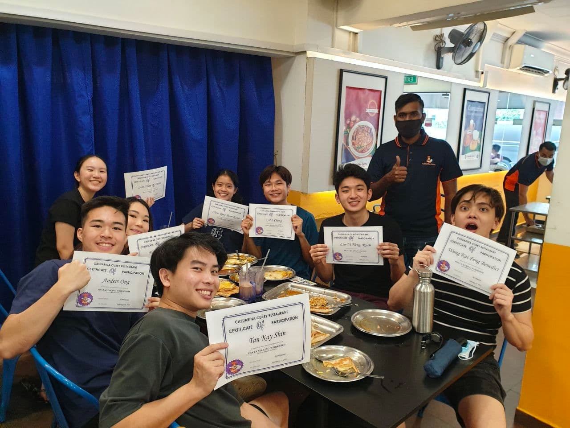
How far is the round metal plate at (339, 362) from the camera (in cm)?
155.2
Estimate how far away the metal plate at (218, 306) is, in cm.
208.2
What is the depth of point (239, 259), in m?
2.799
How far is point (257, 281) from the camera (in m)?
2.180
